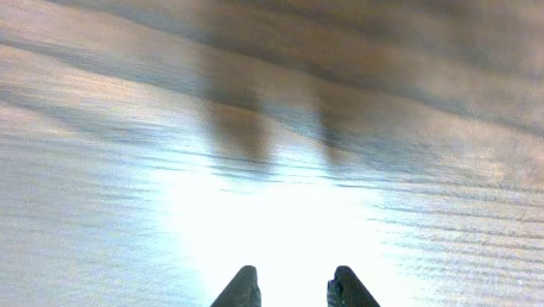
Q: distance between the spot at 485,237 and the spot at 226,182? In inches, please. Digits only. 3.3
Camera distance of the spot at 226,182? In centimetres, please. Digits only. 11.9
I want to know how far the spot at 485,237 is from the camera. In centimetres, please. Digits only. 12.1
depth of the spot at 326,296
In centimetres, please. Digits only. 13.1
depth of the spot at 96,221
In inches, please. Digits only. 5.0
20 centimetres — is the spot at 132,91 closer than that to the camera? yes
